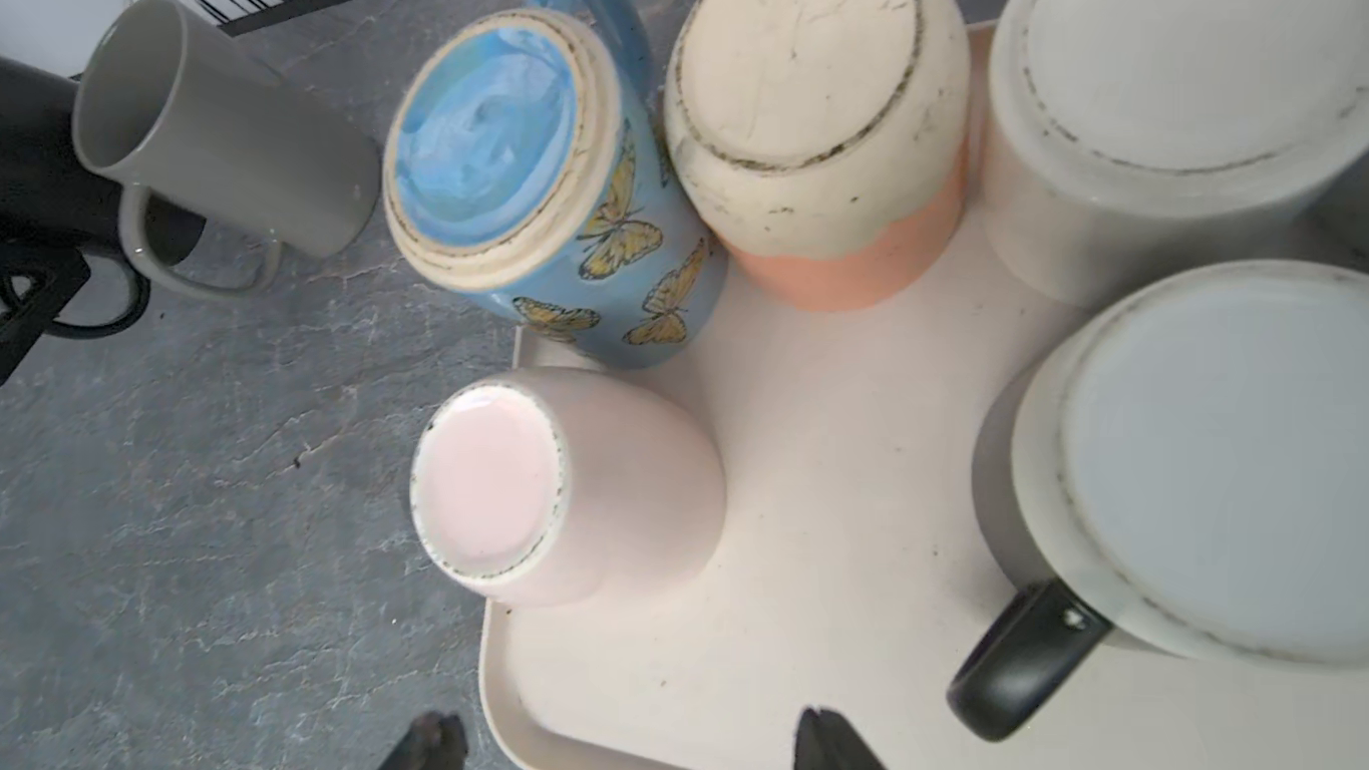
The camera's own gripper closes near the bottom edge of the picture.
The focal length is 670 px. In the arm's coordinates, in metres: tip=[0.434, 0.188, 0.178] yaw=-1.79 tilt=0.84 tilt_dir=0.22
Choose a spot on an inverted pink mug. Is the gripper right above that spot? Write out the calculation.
Inverted pink mug: at (520, 492)
Going straight down, the gripper lands at: (821, 633)
Offset right in the image ≈ -0.057 m
Offset up in the image ≈ 0.041 m
Image right, in the arm's axes = (cos(yaw), sin(yaw)) = (cos(-1.79), sin(-1.79)) = (-0.217, -0.976)
Image up, in the arm's axes = (-sin(yaw), cos(yaw)) = (0.976, -0.217)
Move = offset right · image right + offset up · image up = -0.057 · (-0.217, -0.976) + 0.041 · (0.976, -0.217) = (0.052, 0.047) m
New position = tip + move = (0.434, 0.188) + (0.052, 0.047) = (0.486, 0.235) m
Distance to move = √(0.052² + 0.047²) = 0.070 m
Lined up (within 0.02 m)? 0.070 ≥ 0.02, so no
